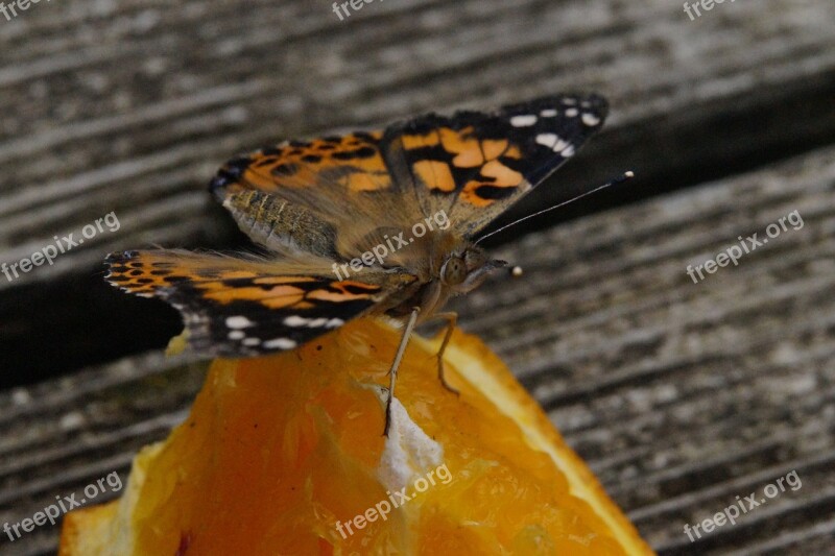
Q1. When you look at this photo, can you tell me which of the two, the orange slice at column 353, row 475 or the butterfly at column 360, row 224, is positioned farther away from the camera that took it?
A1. The butterfly

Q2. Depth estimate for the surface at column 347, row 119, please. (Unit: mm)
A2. 166 millimeters

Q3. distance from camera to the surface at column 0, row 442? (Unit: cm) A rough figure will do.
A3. 14 centimeters

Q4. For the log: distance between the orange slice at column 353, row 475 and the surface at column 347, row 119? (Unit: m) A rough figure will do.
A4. 0.06 meters

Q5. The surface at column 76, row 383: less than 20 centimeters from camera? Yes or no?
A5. Yes

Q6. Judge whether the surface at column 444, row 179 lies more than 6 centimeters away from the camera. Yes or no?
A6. Yes

